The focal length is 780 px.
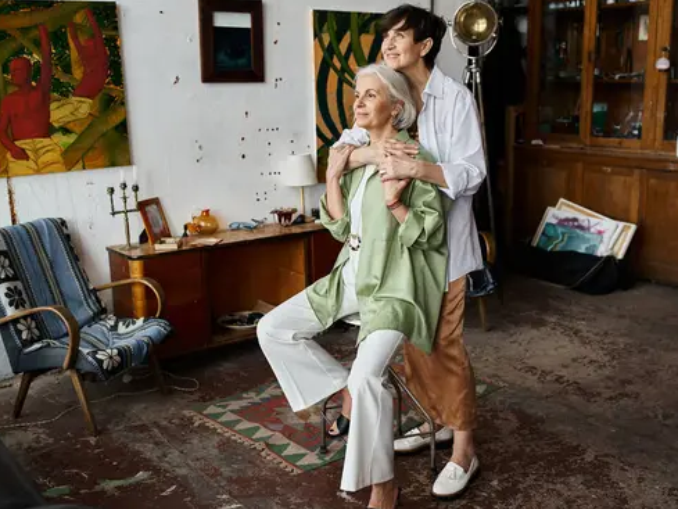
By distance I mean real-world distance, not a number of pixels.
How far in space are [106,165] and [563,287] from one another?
3545 mm

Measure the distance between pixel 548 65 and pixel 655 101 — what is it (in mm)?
1083

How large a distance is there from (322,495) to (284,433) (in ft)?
1.99

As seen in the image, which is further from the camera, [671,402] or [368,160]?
[671,402]

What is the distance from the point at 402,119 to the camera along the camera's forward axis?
2.88 metres

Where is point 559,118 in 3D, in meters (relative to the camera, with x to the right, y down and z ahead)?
(1.88, -1.16, 6.64)

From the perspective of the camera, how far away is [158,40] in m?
4.47

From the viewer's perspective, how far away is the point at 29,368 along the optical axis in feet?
12.1

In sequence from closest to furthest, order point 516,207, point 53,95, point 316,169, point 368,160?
point 368,160 → point 53,95 → point 316,169 → point 516,207

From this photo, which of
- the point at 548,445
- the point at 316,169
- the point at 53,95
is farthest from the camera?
the point at 316,169

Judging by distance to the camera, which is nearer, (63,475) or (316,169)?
(63,475)

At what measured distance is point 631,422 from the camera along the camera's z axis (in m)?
3.67

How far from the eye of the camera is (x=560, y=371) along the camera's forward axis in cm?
435

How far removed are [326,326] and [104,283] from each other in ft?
6.21

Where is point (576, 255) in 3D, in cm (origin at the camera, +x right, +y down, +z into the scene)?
(182, 1, 599)

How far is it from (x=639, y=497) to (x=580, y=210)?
3.57m

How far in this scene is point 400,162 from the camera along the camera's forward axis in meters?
2.69

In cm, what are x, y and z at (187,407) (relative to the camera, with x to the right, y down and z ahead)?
(-76, 77, 396)

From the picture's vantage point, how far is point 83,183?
4.34 meters

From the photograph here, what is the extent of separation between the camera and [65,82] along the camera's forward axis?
4165mm

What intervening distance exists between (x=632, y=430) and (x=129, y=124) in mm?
3093

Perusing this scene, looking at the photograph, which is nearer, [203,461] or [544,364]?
[203,461]

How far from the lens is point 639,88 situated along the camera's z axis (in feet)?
19.8
